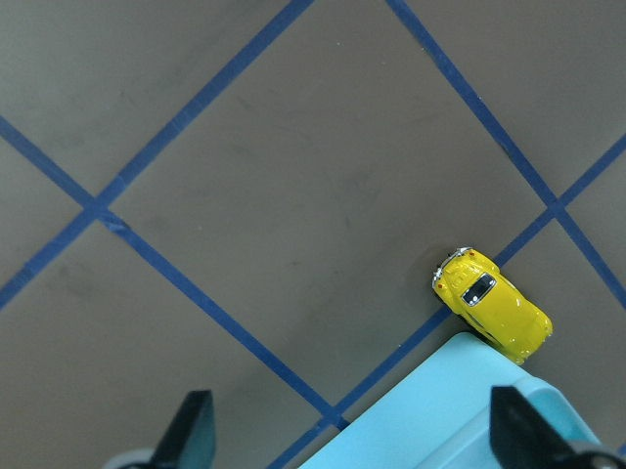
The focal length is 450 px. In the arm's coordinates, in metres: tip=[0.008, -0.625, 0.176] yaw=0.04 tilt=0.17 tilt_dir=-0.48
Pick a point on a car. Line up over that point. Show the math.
Car: pixel (470, 283)
Spot straight below the gripper: (296, 272)
Gap right in the picture ≈ 0.122 m
Gap up in the picture ≈ -0.008 m
Picture right, in the arm's axes = (cos(yaw), sin(yaw)) = (cos(0.04), sin(0.04)) = (0.999, 0.040)
Picture up, in the arm's axes = (-sin(yaw), cos(yaw)) = (-0.040, 0.999)
Move = gap right · picture right + gap up · picture up = 0.122 · (0.999, 0.040) + (-0.008) · (-0.040, 0.999) = (0.122, -0.003) m
Goal = tip + move = (0.008, -0.625) + (0.122, -0.003) = (0.130, -0.628) m
Distance to move = √(0.122² + (-0.003)²) = 0.122 m
Already lined up (within 0.02 m)? 0.122 ≥ 0.02, so no
